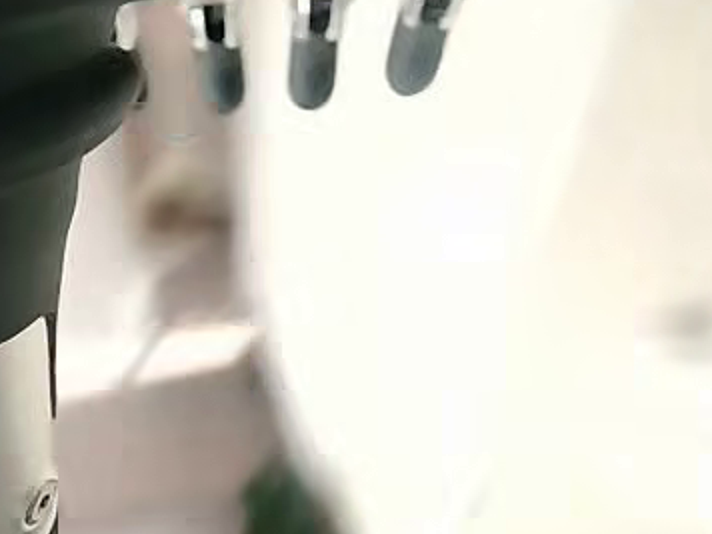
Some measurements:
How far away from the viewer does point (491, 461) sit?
25.1 inches
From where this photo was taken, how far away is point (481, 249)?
23.6 inches
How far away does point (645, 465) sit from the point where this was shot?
18.6 inches
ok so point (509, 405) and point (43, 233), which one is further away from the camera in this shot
point (509, 405)
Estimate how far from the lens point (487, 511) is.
26.0 inches
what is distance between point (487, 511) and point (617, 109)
15.8 inches
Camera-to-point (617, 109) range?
17.9 inches
